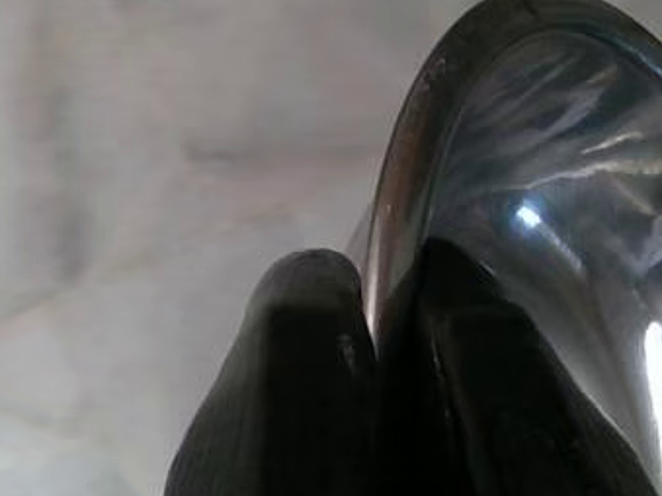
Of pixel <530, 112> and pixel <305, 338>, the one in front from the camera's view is pixel <305, 338>.
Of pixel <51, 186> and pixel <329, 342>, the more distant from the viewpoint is pixel <51, 186>.
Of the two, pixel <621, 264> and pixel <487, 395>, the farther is pixel <621, 264>.
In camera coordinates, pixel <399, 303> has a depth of 80 mm.
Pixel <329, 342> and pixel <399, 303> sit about 14 mm from each other.
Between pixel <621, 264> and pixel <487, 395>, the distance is 141 mm.
